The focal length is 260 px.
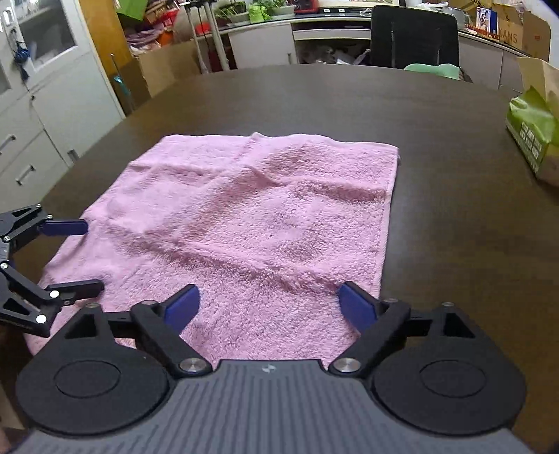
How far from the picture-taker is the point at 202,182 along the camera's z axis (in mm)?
243

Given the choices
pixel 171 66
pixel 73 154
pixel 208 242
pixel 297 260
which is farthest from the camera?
pixel 171 66

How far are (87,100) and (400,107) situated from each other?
4.419 ft

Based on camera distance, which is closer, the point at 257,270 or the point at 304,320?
the point at 304,320

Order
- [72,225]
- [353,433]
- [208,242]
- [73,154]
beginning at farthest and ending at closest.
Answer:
[73,154], [72,225], [208,242], [353,433]

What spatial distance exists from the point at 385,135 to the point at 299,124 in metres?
0.10

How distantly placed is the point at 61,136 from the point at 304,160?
1.25 meters

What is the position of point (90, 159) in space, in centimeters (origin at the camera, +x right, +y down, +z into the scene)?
(-33.9, -13.1, 38.8)

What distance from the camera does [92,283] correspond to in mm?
167

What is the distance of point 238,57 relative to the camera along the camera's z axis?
54.53 inches

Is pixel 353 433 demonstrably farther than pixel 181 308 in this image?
No

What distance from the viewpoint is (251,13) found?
1.17m

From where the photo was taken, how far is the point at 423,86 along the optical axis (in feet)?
1.12

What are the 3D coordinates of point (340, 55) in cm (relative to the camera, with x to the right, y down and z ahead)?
(41.7, -106.0, 128.7)

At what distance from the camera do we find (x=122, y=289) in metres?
0.18

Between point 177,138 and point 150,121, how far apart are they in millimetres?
162

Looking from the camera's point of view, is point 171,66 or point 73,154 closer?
point 73,154

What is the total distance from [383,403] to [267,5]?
1.81 m

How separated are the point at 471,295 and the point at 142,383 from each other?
0.578ft

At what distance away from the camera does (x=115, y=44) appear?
124.6 cm

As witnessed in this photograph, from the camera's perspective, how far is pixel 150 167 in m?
0.28

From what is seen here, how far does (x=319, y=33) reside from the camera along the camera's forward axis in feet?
3.75

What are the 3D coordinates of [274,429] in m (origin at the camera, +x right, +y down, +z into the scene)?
(0.001, 0.041, 0.042)
